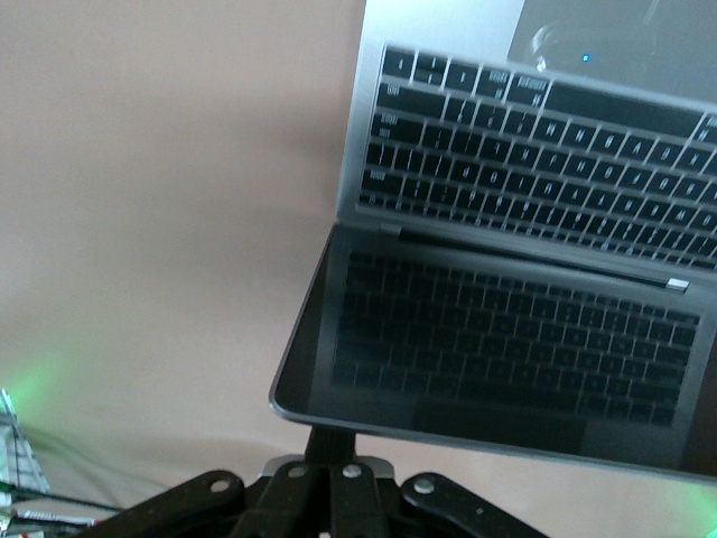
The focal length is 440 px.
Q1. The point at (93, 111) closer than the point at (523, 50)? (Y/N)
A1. N

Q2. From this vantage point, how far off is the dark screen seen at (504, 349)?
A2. 22.7 cm

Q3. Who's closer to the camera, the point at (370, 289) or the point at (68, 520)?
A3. the point at (370, 289)

